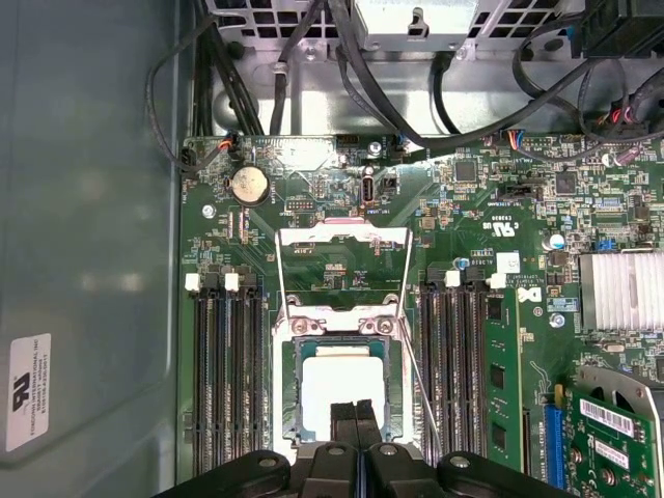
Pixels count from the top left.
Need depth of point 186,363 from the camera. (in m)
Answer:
~0.225 m
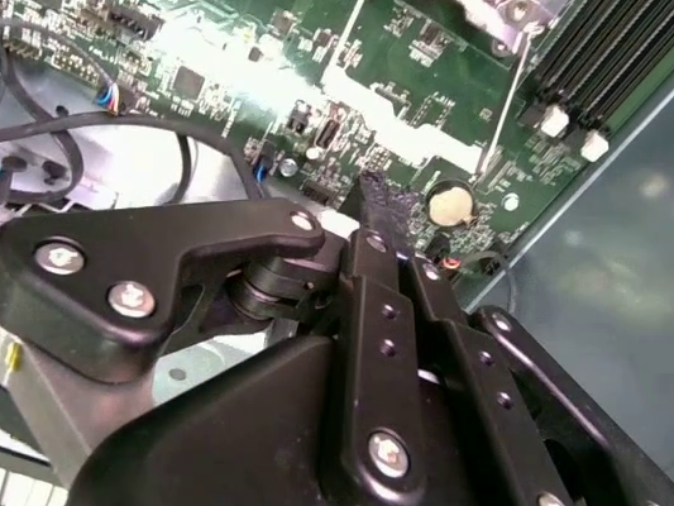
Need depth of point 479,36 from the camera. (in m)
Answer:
~0.188 m
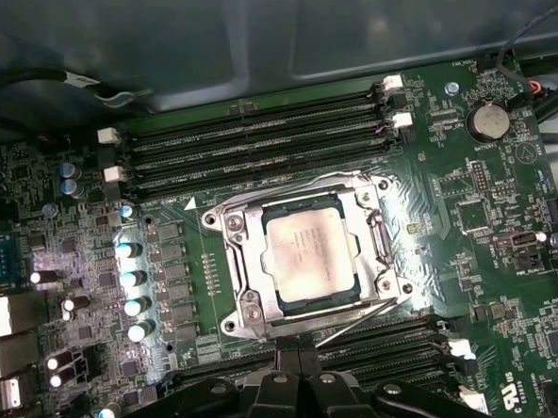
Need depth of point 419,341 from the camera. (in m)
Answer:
~0.191 m
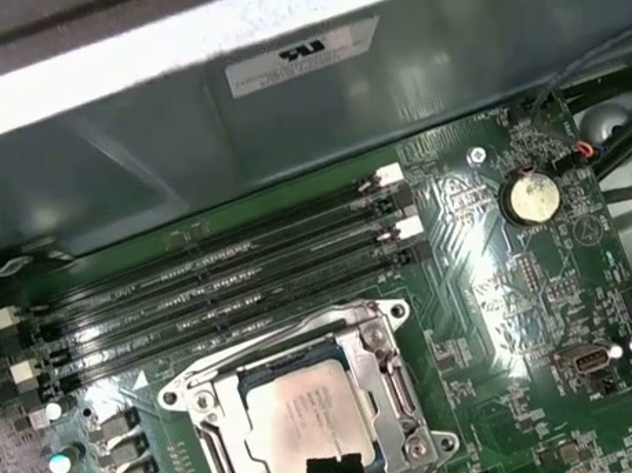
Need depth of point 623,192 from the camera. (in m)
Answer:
~0.238 m
